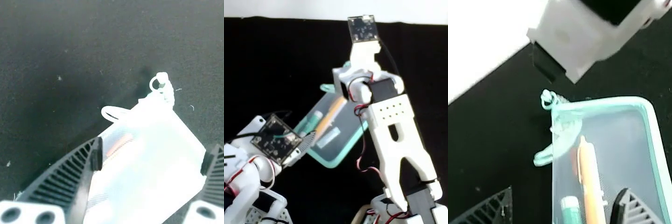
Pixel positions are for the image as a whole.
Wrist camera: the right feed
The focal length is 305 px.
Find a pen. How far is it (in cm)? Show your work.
Location: (590, 194)
Edge pixels: (583, 203), (603, 201)
Size in the image = √((603 - 583)² + (203 - 201)²) = 20 px
Real size ≈ 2.0 cm
Depth = focal length × real size / size in the image = 305 × 2.0 / 20 = 30.5 cm
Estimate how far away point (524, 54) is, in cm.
46.9
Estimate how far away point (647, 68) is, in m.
0.385
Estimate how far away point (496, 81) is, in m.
0.459
